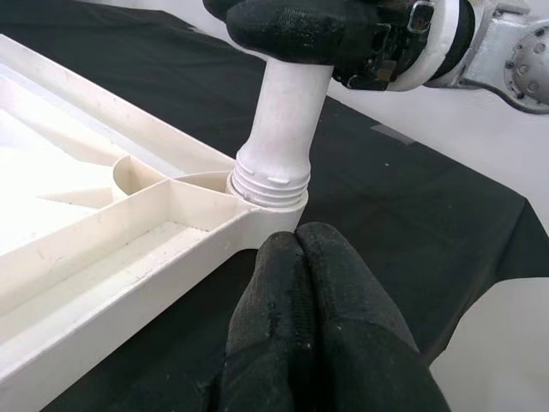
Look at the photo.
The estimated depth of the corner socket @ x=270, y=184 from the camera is 22.3cm.
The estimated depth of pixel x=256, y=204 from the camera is 22.9cm.
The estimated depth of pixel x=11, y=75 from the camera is 36.4cm.
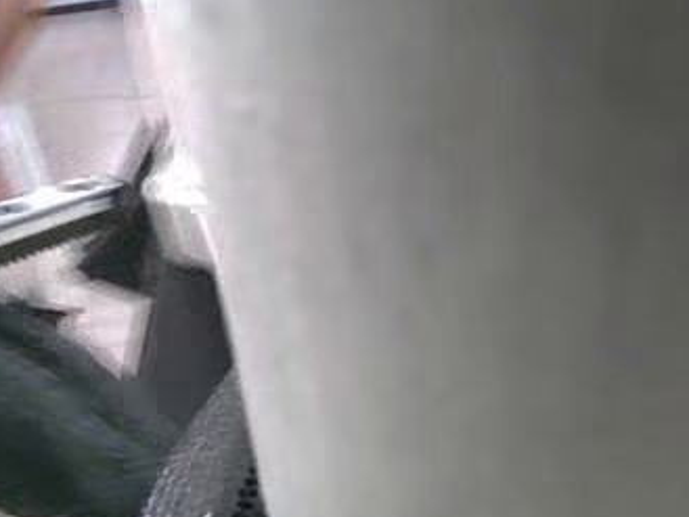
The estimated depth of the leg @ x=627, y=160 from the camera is 4.1cm.
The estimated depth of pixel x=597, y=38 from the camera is 3.9cm.
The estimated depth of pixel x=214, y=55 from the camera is 4.7cm.
